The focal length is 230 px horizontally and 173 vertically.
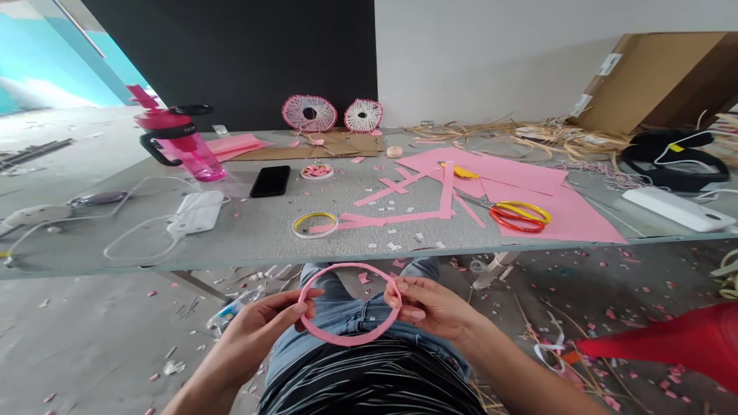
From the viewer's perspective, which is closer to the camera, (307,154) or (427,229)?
(427,229)

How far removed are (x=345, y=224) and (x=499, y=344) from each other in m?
0.33

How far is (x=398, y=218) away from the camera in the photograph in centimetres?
46.0

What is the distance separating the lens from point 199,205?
0.50 metres

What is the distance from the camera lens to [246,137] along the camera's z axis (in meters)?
0.94

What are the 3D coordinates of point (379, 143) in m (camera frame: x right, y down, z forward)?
(0.042, -0.306, 0.826)

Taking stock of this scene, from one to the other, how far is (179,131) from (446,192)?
62.2cm

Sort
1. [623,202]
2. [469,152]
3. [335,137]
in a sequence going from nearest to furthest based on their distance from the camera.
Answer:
[623,202] → [469,152] → [335,137]

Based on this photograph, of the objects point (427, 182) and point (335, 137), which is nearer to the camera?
point (427, 182)

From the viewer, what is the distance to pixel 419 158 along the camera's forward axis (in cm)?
70.8

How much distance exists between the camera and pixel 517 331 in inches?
37.02

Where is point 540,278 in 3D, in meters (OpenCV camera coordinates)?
(0.970, 0.529, 1.197)

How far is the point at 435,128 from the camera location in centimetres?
94.0

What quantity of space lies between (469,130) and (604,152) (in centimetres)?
45.0

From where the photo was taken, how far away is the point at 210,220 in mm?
476

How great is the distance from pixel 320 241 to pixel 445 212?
0.26m

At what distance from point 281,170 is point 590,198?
2.612 feet

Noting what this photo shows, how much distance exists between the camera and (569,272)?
1220 millimetres

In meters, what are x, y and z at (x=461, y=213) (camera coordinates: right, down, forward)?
(0.195, 0.017, 0.462)

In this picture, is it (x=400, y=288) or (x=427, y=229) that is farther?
(x=427, y=229)

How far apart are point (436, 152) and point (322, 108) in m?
0.51

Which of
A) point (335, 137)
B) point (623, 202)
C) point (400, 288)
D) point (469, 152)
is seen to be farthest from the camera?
point (335, 137)

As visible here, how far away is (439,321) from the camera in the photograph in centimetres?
28.2
